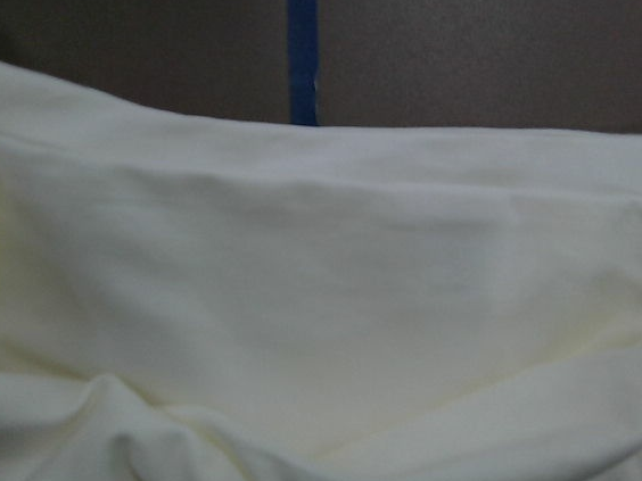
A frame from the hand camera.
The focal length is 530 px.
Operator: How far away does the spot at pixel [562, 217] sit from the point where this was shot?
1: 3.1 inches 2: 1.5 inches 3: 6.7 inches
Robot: 3
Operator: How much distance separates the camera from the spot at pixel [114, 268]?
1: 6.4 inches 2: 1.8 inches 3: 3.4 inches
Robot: 1
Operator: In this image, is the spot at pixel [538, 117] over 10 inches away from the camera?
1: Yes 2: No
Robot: 2
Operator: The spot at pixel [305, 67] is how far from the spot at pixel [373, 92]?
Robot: 1.0 inches.
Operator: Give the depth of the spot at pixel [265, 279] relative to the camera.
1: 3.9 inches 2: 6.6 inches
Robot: 2
